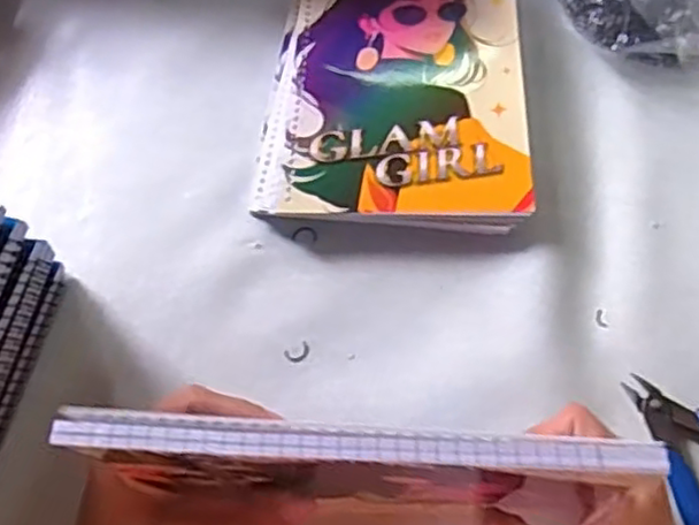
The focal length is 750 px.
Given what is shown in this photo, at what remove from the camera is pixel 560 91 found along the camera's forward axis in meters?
0.47

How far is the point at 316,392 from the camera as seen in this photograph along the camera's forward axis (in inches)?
16.04

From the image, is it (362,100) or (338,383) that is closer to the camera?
(338,383)

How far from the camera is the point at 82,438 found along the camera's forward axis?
259mm

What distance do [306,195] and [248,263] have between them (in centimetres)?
5.2

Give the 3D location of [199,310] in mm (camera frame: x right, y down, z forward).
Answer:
(-84, 25, 432)

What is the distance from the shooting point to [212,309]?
432mm

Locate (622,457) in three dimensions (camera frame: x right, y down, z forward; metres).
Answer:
(0.086, 0.060, 0.239)

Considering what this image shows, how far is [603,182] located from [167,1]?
344 millimetres

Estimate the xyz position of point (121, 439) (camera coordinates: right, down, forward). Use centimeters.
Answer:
(-7.5, 5.7, 25.8)

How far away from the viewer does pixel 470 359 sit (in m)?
0.40

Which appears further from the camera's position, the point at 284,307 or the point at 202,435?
the point at 284,307

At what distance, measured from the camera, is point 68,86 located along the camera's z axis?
50.9 centimetres

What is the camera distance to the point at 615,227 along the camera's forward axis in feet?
1.41

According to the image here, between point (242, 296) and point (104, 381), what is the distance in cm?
8.5

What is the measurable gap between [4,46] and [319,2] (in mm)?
233

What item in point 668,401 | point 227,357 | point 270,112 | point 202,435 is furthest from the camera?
point 270,112

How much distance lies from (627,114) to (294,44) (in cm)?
22.1

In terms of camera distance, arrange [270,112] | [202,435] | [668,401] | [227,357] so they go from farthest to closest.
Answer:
[270,112]
[227,357]
[668,401]
[202,435]

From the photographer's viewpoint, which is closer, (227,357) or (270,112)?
(227,357)

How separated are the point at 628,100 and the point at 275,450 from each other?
0.34m

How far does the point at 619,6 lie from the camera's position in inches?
17.25

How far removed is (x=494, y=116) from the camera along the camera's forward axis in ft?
1.45
